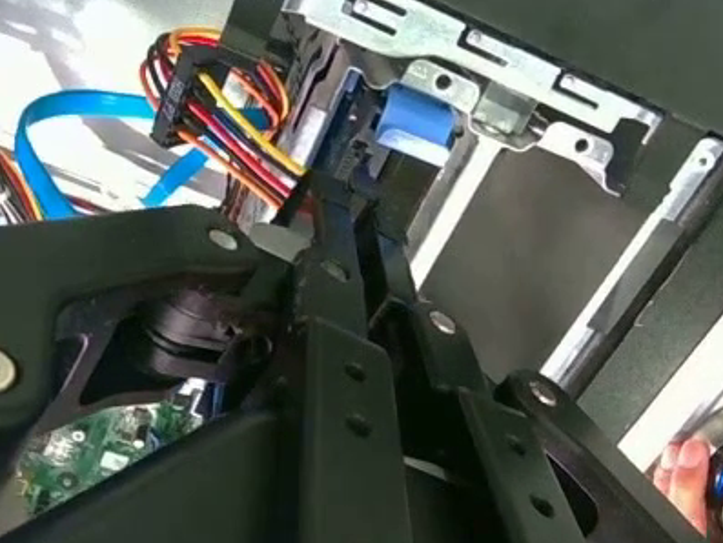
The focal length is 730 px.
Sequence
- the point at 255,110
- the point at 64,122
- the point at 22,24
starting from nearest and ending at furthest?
the point at 255,110
the point at 22,24
the point at 64,122

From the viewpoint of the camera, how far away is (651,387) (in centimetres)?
18.3

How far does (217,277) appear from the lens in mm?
105

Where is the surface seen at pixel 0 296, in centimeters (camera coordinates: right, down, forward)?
(-3.9, 0.3, 7.5)

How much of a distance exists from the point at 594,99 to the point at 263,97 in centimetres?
10.3

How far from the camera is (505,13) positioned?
13.9 centimetres

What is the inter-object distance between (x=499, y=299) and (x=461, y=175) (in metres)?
0.103

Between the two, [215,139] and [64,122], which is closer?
[215,139]

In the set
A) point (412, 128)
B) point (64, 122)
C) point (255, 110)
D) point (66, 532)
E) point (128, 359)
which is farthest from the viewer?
point (64, 122)

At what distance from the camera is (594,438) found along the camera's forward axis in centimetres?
11.6

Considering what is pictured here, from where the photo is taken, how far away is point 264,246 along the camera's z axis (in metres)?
0.121

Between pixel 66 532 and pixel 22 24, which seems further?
pixel 22 24

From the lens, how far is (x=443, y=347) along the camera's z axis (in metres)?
0.119

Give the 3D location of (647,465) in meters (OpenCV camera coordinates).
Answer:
(0.166, 0.113, 0.438)

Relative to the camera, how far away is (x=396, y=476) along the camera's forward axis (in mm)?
78

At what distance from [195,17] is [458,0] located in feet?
0.614

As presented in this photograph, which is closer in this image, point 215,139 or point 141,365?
point 141,365

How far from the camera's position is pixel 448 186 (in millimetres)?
176

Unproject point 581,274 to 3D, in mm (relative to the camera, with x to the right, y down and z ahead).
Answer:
(59, 1, 201)

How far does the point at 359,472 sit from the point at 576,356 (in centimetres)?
12.2

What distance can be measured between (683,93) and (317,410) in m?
0.110

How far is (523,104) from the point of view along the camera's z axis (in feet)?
0.550

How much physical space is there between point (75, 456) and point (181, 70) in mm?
284
